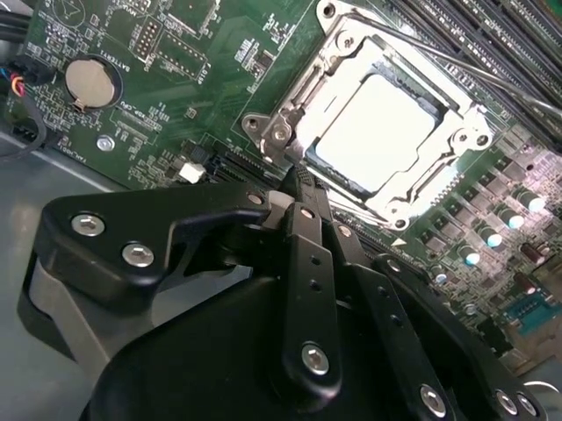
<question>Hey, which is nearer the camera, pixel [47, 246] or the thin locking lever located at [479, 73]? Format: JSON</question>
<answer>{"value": "pixel [47, 246]"}</answer>
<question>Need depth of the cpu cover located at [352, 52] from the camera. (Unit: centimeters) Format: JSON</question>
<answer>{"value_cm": 14.0}</answer>
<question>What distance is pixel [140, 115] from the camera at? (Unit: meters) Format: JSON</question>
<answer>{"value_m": 0.157}</answer>
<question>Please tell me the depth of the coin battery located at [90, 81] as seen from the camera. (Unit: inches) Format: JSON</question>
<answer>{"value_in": 5.7}</answer>
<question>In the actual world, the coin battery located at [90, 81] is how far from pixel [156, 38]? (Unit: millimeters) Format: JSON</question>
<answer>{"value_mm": 33}</answer>
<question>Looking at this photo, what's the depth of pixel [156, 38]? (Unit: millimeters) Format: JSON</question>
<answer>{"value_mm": 142}</answer>
